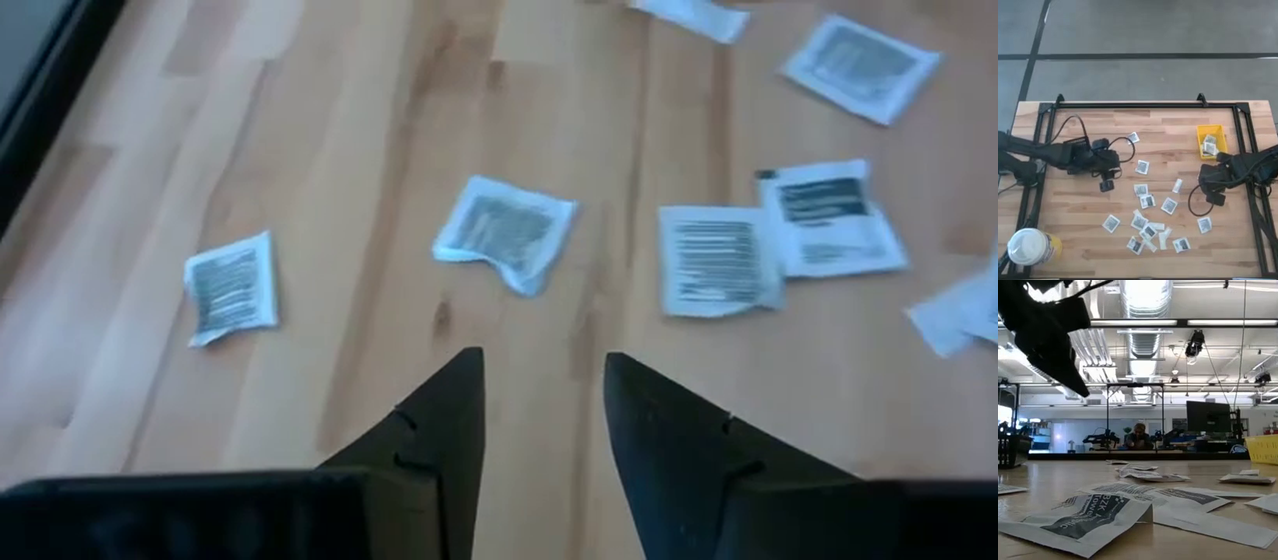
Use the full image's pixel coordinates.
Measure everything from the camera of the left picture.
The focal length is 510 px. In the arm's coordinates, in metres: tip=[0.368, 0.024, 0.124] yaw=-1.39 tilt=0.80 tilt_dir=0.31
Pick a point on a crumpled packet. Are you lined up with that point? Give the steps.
Crumpled packet: pixel (507, 231)
Going straight down, the gripper lands at: (564, 444)
Gap right in the picture: about -0.022 m
Gap up in the picture: about 0.101 m
Picture right, in the arm's axes = (cos(yaw), sin(yaw)) = (cos(-1.39), sin(-1.39)) = (0.180, -0.984)
Picture up, in the arm's axes = (-sin(yaw), cos(yaw)) = (0.984, 0.180)
Move = gap right * picture right + gap up * picture up = -0.022 * (0.180, -0.984) + 0.101 * (0.984, 0.180) = (0.095, 0.040) m
Goal = tip + move = (0.368, 0.024) + (0.095, 0.040) = (0.463, 0.064) m
Length of the move = sqrt(0.095^2 + 0.040^2) = 0.103 m
Lined up (within 0.02 m)? 0.103 >= 0.02, so no
